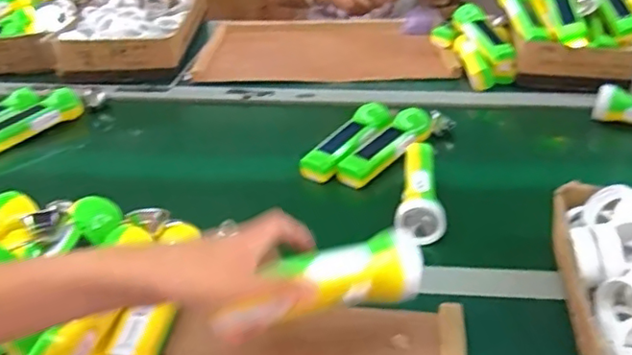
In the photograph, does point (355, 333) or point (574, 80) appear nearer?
point (355, 333)

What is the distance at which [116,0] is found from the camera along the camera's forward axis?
129.8 centimetres

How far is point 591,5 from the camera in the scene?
101.6 cm

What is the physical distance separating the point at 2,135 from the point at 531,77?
0.84 meters

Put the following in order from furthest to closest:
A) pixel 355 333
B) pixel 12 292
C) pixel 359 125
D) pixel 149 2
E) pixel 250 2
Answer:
1. pixel 250 2
2. pixel 149 2
3. pixel 359 125
4. pixel 355 333
5. pixel 12 292

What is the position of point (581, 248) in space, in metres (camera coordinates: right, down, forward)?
(0.230, 0.061, 0.509)

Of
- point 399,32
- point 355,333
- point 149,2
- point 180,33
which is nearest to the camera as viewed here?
point 355,333

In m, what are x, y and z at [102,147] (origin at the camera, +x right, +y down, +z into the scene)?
(-0.367, -0.053, 1.039)

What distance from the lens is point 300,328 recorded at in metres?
0.57

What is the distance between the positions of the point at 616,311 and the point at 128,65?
0.89m

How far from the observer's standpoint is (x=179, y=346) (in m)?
0.55

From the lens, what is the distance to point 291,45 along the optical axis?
118.9 centimetres

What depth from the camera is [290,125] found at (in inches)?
40.48

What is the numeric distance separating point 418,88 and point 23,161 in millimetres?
644

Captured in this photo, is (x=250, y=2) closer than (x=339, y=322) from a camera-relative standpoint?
No

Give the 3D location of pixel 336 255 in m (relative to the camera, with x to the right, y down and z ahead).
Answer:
(0.017, 0.062, 0.481)

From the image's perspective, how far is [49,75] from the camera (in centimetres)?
109.4

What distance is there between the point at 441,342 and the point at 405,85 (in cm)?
57.7

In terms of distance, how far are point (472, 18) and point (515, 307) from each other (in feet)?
2.14

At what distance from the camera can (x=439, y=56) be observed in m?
1.11

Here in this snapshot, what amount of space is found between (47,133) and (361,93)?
1.656 ft

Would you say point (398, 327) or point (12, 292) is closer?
point (12, 292)

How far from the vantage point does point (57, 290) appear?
1.286 feet
